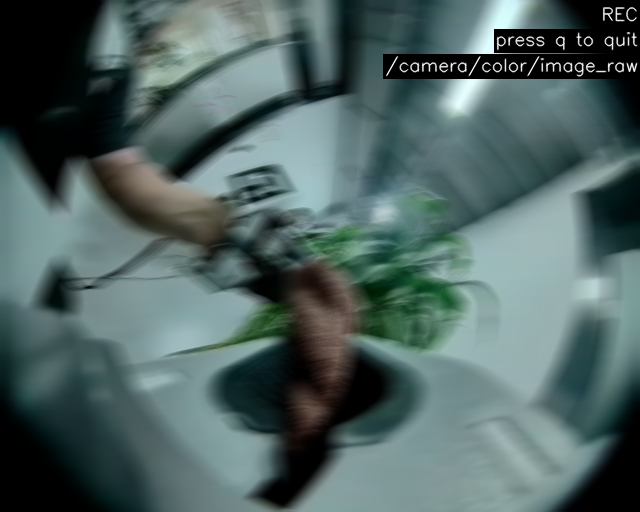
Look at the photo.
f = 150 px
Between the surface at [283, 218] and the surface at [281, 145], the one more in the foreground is the surface at [283, 218].
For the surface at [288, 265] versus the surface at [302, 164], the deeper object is the surface at [302, 164].
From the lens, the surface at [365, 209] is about 3.62 m away.
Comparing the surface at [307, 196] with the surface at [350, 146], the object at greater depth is the surface at [307, 196].
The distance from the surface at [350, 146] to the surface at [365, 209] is 1.63 m.
